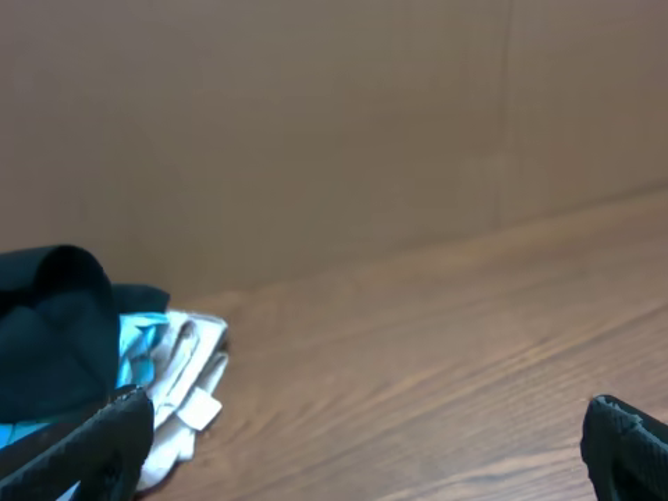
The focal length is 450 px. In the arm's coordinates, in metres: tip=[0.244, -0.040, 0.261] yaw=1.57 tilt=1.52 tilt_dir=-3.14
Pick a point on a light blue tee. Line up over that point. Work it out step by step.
Light blue tee: pixel (134, 347)
Going straight down, the gripper lands: below the picture
Gap right in the picture ≈ -0.220 m
Gap up in the picture ≈ 0.227 m
Picture right, in the arm's axes = (cos(yaw), sin(yaw)) = (cos(1.57), sin(1.57)) = (0.001, 1.000)
Picture up, in the arm's axes = (-sin(yaw), cos(yaw)) = (-1.000, 0.001)
Move = gap right · picture right + gap up · picture up = -0.220 · (0.001, 1.000) + 0.227 · (-1.000, 0.001) = (-0.227, -0.220) m
Goal = tip + move = (0.244, -0.040) + (-0.227, -0.220) = (0.017, -0.260) m
Distance to move = √((-0.227)² + (-0.220)²) = 0.316 m
Lined up already (within 0.02 m)? 0.316 ≥ 0.02, so no
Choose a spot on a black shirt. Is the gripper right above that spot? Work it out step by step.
Black shirt: pixel (9, 334)
Going straight down, the gripper lands: below the picture
Gap right in the picture ≈ -0.265 m
Gap up in the picture ≈ 0.177 m
Picture right, in the arm's axes = (cos(yaw), sin(yaw)) = (cos(1.57), sin(1.57)) = (0.001, 1.000)
Picture up, in the arm's axes = (-sin(yaw), cos(yaw)) = (-1.000, 0.001)
Move = gap right · picture right + gap up · picture up = -0.265 · (0.001, 1.000) + 0.177 · (-1.000, 0.001) = (-0.177, -0.265) m
Goal = tip + move = (0.244, -0.040) + (-0.177, -0.265) = (0.067, -0.305) m
Distance to move = √((-0.177)² + (-0.265)²) = 0.319 m
Lined up (within 0.02 m)? 0.319 ≥ 0.02, so no
